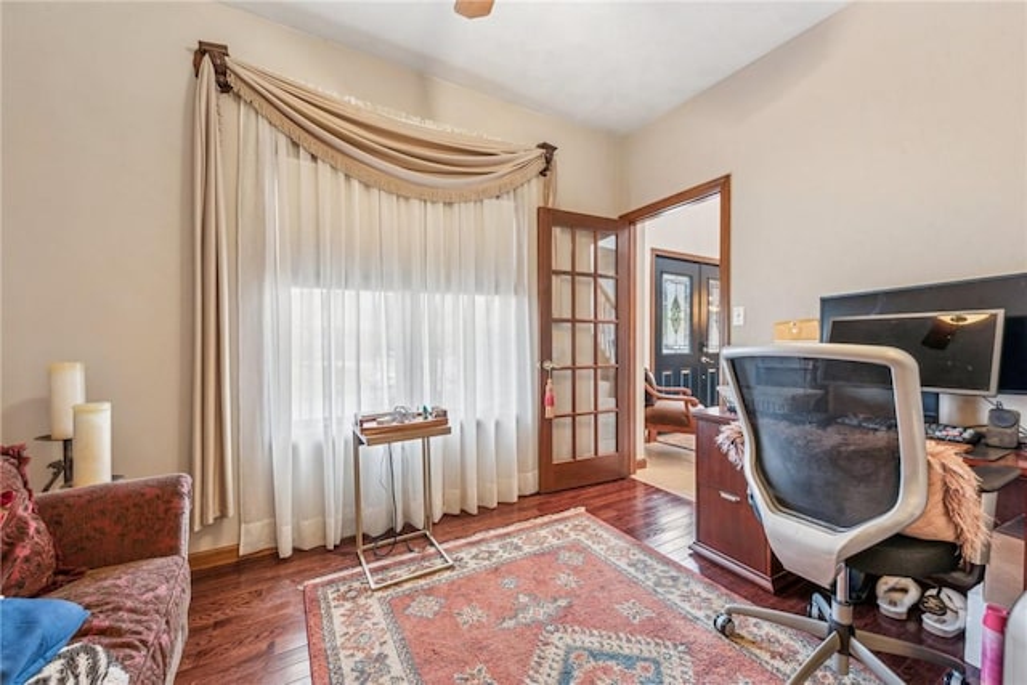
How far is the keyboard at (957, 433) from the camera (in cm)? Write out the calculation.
Opposite edges: (925, 431), (983, 436)
True size ≈ 21.2 cm
Apparent size = √((983 - 925)² + (436 - 431)²) = 58 px
Focal length ≈ 410 px
Depth = focal length × true size / apparent size = 410 × 21.2 / 58 = 149.9 cm
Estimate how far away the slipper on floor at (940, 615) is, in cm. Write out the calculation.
Opposite edges: (943, 587), (943, 637)
True size ≈ 19.4 cm
Apparent size = 637 - 587 = 50 px
Depth = focal length × true size / apparent size = 410 × 19.4 / 50 = 159.1 cm
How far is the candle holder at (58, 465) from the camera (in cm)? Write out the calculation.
Opposite edges: (41, 435), (48, 491)
True size ≈ 23.2 cm
Apparent size = √((48 - 41)² + (491 - 435)²) = 56 px
Depth = focal length × true size / apparent size = 410 × 23.2 / 56 = 169.9 cm
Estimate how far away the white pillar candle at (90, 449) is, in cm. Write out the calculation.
Opposite edges: (92, 402), (92, 485)
True size ≈ 32.0 cm
Apparent size = 485 - 402 = 83 px
Depth = focal length × true size / apparent size = 410 × 32.0 / 83 = 158.1 cm
